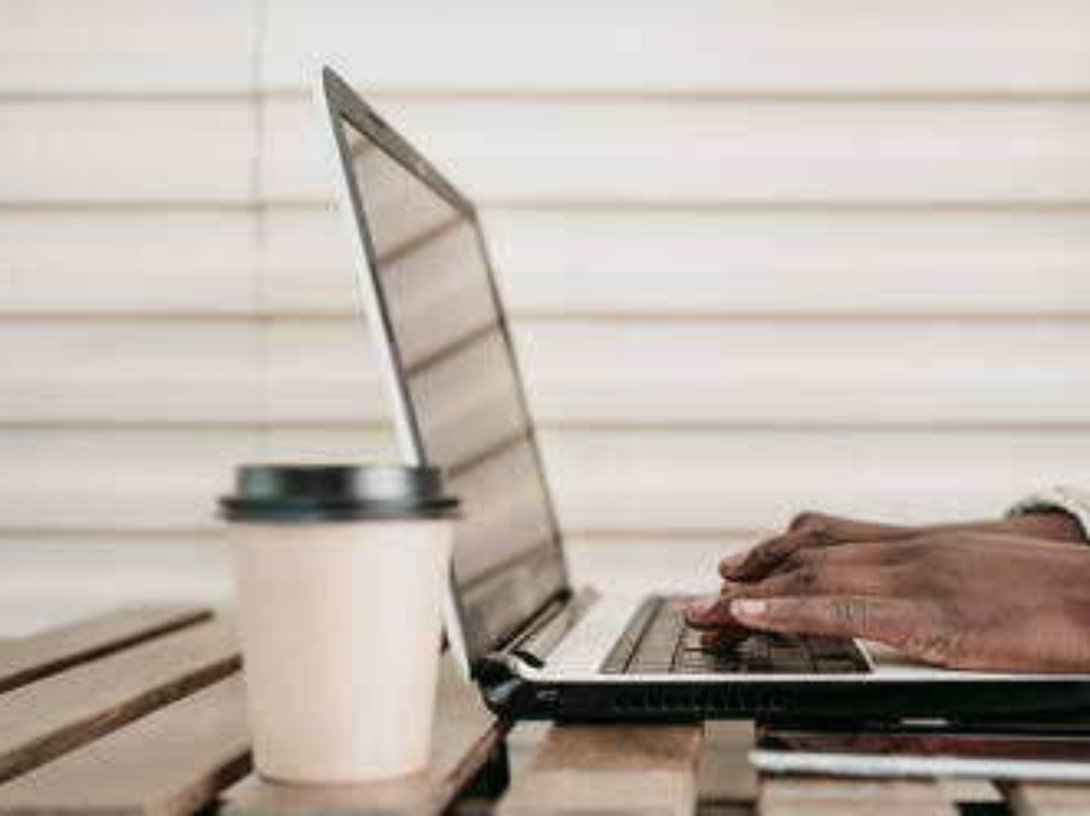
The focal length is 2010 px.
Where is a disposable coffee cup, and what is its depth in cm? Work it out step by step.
Pixel: (340, 616)
Opposite edges: (337, 465), (344, 781)
Size in the image = √((344 − 337)² + (781 − 465)²) = 316 px
Actual size ≈ 10.8 cm
Depth = focal length × actual size ÷ size in the image = 2010 × 10.8 ÷ 316 = 68.7 cm
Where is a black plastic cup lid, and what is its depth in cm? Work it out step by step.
Pixel: (337, 495)
Opposite edges: (222, 498), (456, 498)
Size in the image = 456 − 222 = 234 px
Actual size ≈ 7.8 cm
Depth = focal length × actual size ÷ size in the image = 2010 × 7.8 ÷ 234 = 67.0 cm
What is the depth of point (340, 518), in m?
0.671
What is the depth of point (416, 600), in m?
0.696
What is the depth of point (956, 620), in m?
0.820
